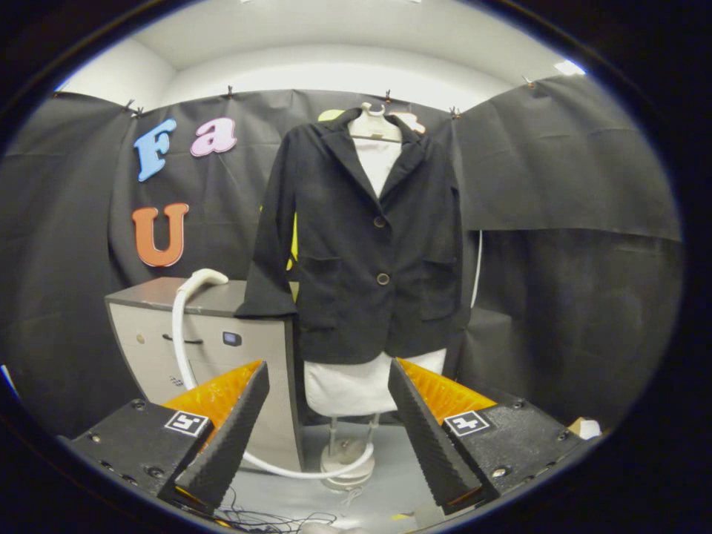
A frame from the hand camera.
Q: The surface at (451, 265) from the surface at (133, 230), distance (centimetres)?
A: 126.3 centimetres
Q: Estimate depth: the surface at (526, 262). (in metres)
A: 0.722 metres
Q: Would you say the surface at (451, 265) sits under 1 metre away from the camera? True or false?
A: true
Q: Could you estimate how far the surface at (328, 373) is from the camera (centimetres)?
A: 48.4 centimetres
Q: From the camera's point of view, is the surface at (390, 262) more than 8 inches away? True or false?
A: true
